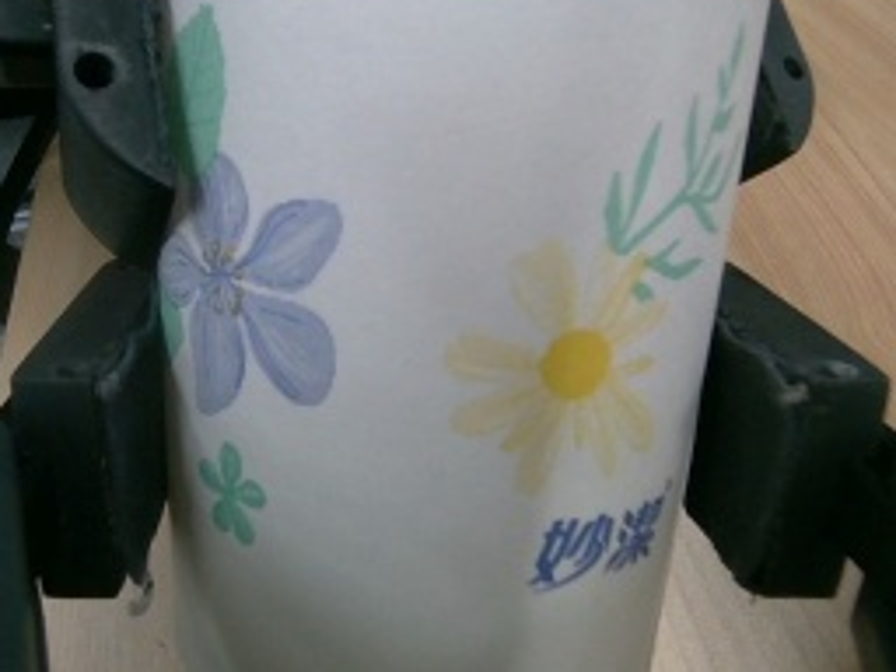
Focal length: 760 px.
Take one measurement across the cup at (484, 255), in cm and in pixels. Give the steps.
Actual size ~ 5.0 cm
Opposite edges: (162, 255), (722, 255)
Apparent size = 722 - 162 = 560 px
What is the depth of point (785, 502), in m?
0.067
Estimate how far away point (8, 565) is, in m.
0.052
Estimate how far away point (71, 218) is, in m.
0.328
